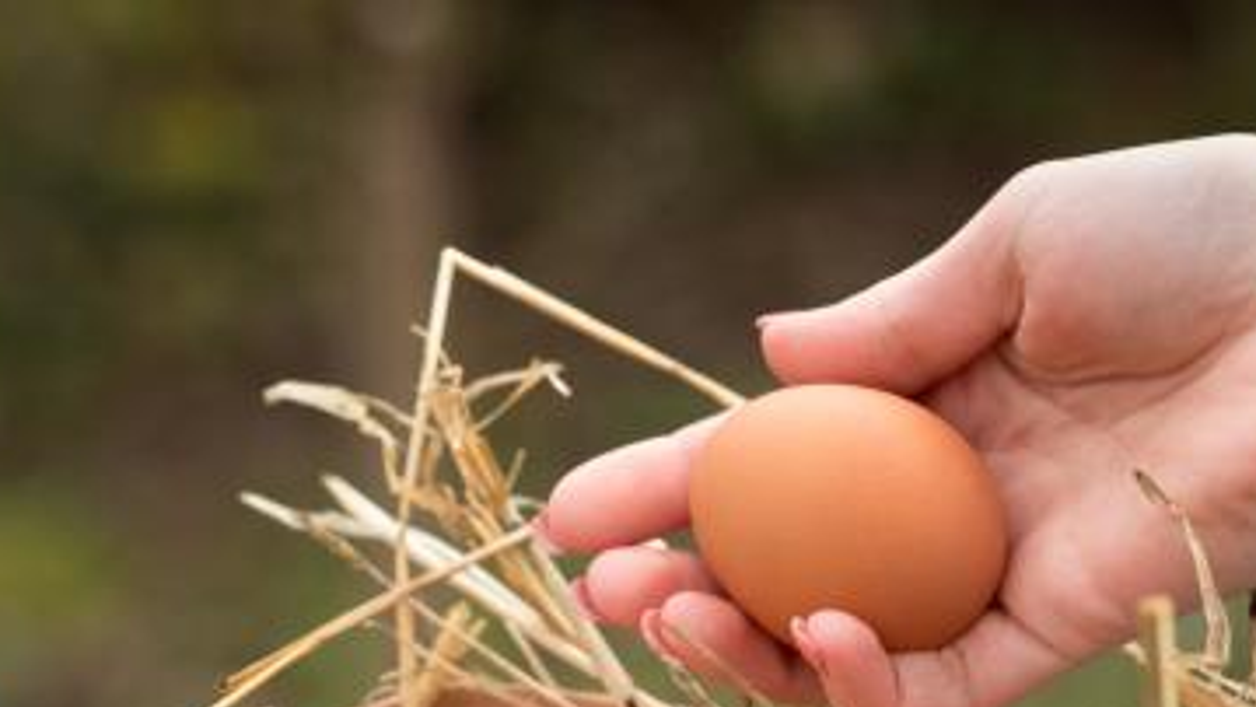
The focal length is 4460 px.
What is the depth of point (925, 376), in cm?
86.4
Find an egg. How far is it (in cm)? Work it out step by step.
Position in the image: (848, 516)
Edge pixels: (694, 467), (1002, 565)
Apparent size = sqrt((1002 - 694)**2 + (565 - 467)**2) = 323 px
True size ~ 5.9 cm
Distance = focal length * true size / apparent size = 4460 * 5.9 / 323 = 81.5 cm
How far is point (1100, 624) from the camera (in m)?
0.837
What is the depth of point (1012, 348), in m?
0.865
